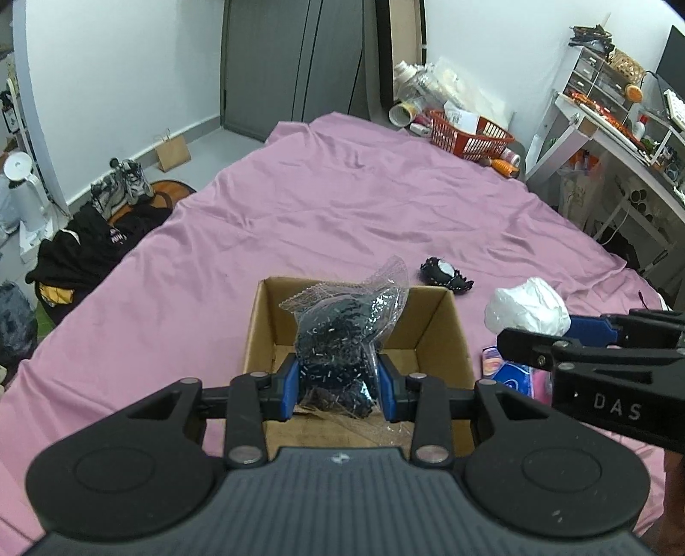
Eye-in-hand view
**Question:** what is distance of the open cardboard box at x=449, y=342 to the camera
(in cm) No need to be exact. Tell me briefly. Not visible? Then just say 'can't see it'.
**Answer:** 24 cm.

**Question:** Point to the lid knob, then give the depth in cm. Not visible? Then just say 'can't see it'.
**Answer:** can't see it

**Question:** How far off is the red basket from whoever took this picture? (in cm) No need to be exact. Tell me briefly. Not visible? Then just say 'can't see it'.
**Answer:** Looks like 60 cm.

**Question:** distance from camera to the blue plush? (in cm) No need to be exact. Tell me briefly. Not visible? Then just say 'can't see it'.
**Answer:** can't see it

